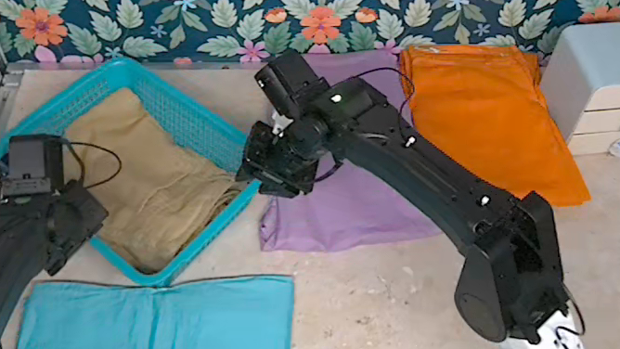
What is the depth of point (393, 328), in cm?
92.5
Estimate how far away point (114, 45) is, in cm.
123.6
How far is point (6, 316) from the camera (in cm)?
55.1
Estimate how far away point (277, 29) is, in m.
1.212
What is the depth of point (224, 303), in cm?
92.5
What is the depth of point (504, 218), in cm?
63.1
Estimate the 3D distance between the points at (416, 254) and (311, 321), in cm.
19.1
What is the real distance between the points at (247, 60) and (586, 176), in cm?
61.0
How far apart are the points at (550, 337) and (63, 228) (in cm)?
48.5
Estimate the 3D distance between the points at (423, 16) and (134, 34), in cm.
51.4
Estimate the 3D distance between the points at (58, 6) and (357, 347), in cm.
74.3
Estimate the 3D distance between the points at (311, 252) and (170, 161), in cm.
26.2
